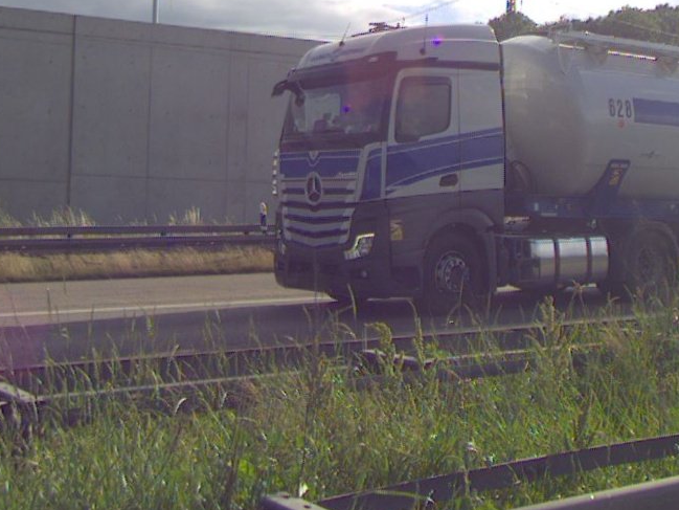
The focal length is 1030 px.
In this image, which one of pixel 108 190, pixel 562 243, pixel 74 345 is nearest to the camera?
pixel 74 345

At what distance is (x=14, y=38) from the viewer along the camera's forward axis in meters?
24.2

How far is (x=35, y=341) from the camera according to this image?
9715mm

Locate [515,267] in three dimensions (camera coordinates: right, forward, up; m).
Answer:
(2.35, 14.35, -0.14)

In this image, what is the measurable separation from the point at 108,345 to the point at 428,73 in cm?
652

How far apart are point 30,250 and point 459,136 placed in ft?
29.5

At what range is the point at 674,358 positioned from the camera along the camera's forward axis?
6136 mm

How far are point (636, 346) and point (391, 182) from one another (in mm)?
9217

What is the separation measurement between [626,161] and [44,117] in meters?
14.7

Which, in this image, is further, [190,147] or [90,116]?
[190,147]

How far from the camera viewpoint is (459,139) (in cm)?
1368

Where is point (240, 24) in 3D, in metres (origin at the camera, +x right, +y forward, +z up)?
(-2.77, 28.02, 6.11)

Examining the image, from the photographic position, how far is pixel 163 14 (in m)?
26.7

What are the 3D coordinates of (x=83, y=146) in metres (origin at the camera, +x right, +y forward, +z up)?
(-6.51, 25.50, 2.64)

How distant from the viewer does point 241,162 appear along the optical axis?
28365mm

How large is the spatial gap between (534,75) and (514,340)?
8886 millimetres

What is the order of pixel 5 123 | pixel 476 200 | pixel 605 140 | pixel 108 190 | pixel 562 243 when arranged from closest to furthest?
pixel 476 200, pixel 562 243, pixel 605 140, pixel 5 123, pixel 108 190

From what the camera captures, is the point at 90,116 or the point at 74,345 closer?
the point at 74,345

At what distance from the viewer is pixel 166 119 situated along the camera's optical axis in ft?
88.1

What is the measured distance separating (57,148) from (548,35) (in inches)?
571

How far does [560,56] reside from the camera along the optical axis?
1459 cm

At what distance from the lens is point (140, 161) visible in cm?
2649

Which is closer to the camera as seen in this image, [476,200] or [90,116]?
[476,200]
